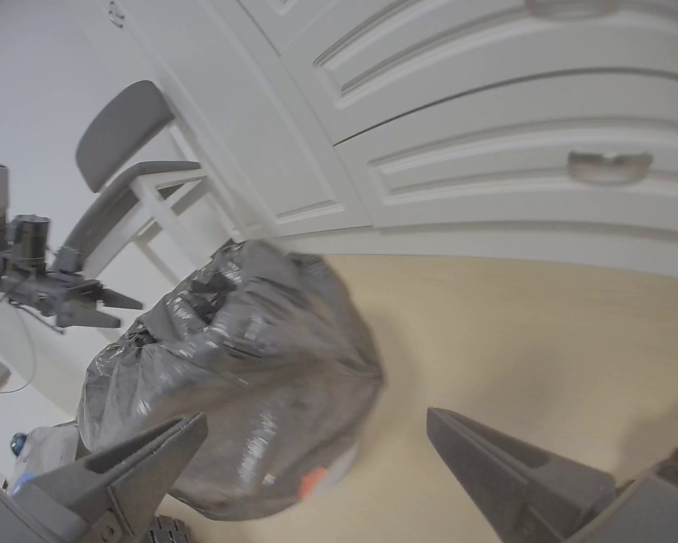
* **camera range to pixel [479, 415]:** 22 centimeters
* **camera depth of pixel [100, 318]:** 19 centimeters
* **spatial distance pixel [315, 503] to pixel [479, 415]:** 21 centimeters
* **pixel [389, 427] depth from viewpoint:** 25 centimeters
